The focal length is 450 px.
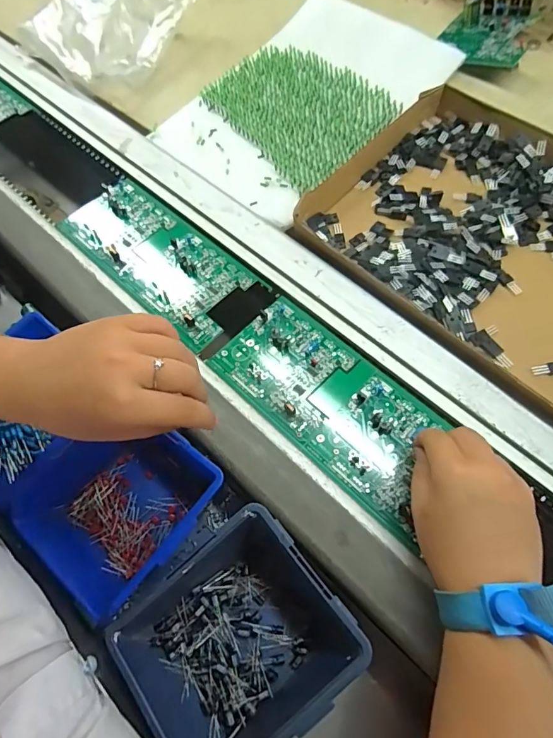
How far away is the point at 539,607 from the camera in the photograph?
233mm

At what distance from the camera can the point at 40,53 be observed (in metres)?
0.556

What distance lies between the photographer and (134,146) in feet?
1.628

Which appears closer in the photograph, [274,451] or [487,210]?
[274,451]

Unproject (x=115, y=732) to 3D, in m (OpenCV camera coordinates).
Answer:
(-0.089, 0.201, 0.246)

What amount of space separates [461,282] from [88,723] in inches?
16.07

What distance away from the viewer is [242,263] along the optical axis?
1.407 ft

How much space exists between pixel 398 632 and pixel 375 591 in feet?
0.083

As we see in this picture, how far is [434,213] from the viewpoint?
17.11 inches

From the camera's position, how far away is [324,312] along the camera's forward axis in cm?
39.9

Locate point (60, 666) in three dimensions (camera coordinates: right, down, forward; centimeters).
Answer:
(-12.3, 17.0, 25.2)

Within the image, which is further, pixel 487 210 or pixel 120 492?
pixel 487 210

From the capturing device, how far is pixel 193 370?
0.266m

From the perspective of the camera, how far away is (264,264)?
1.381ft

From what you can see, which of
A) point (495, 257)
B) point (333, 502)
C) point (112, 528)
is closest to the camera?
point (333, 502)

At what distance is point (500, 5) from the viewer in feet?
1.705

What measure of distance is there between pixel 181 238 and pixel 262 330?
0.440ft

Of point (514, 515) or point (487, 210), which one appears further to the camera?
point (487, 210)

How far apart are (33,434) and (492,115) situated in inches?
21.01

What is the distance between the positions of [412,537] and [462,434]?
0.081 meters

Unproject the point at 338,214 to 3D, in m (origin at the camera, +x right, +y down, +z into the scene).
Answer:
(0.061, -0.154, 0.453)

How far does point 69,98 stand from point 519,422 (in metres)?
0.599

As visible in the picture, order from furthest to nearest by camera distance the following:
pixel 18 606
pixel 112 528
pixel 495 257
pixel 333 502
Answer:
pixel 495 257 → pixel 112 528 → pixel 333 502 → pixel 18 606
